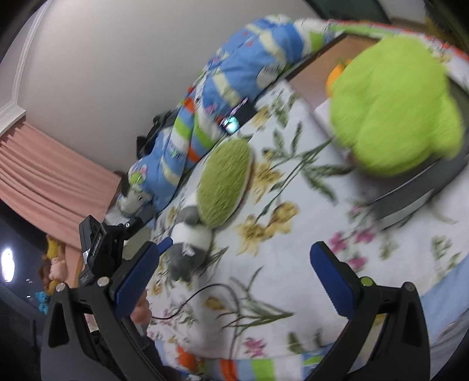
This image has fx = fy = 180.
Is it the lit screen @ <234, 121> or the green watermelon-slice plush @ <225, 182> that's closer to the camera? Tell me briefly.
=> The green watermelon-slice plush, it seems.
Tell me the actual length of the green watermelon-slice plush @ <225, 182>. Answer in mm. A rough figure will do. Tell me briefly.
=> 242 mm end to end.
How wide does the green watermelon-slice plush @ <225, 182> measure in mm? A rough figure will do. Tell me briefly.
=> Close to 112 mm.
